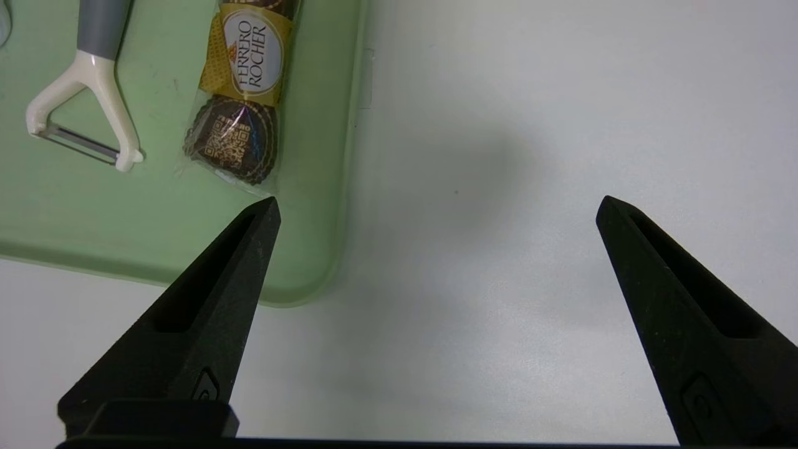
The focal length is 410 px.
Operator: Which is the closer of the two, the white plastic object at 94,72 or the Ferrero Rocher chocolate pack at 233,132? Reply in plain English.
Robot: Of the two, the white plastic object at 94,72 and the Ferrero Rocher chocolate pack at 233,132, the one nearest the camera is the Ferrero Rocher chocolate pack.
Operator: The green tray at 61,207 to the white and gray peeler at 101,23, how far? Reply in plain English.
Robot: The actual distance between the green tray at 61,207 and the white and gray peeler at 101,23 is close to 11.3 centimeters.
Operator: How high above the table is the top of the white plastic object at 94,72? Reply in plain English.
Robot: Measured up from the table, the highest point of the white plastic object at 94,72 is at 1.6 centimeters.
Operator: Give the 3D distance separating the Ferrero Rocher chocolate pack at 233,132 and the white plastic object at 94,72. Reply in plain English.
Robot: The real-world distance between the Ferrero Rocher chocolate pack at 233,132 and the white plastic object at 94,72 is approximately 10.3 centimeters.
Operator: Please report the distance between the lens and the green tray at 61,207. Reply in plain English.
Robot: The camera sees the green tray at 61,207 at a depth of 24.7 centimeters.
